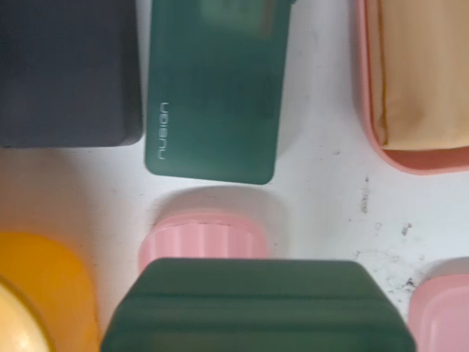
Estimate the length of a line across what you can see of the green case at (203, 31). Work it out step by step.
Actual size ≈ 6.7 cm
Edges: (151, 29), (287, 36)
Size in pixels = √((287 - 151)² + (36 - 29)²) = 136 px
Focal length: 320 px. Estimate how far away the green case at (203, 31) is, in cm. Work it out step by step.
Distance from the camera = focal length · actual size / size in pixels = 320 · 6.7 / 136 = 15.8 cm
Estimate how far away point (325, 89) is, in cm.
18.5
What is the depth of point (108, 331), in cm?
6.8
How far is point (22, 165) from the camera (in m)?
0.185
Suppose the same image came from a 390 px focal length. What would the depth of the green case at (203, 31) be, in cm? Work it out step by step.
Distance from the camera = focal length · actual size / size in pixels = 390 · 6.7 / 136 = 19.2 cm
